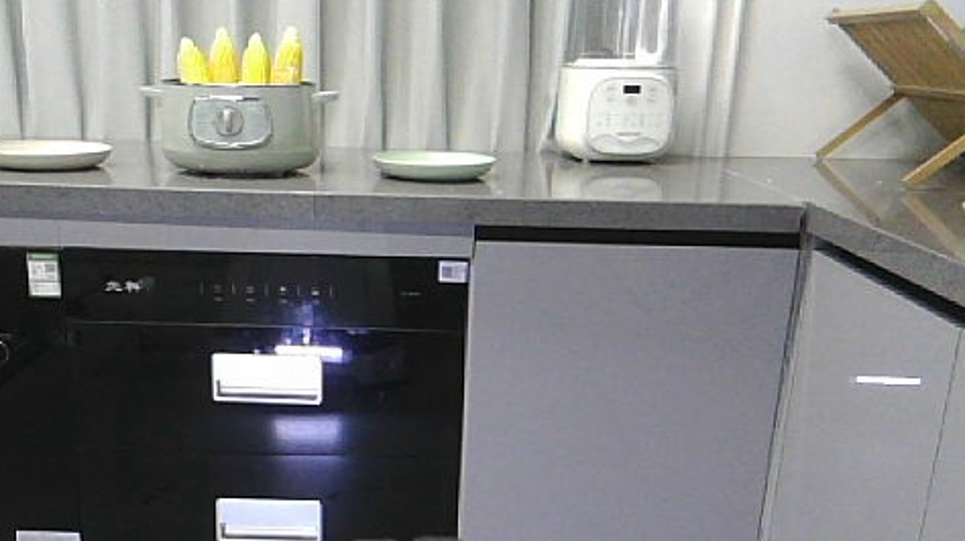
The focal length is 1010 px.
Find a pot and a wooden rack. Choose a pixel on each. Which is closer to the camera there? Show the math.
Pot: at (226, 129), depth ~ 145.0 cm
Wooden rack: at (935, 68), depth ~ 160.4 cm
Comparison: 145.0 < 160.4
Closer to the camera: pot
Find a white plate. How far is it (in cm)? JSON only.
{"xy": [35, 153], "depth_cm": 149.6}
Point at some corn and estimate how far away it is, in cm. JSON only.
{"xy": [253, 57], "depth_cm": 161.7}
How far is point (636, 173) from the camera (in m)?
1.695
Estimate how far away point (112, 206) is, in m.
1.398
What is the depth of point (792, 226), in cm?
139.1
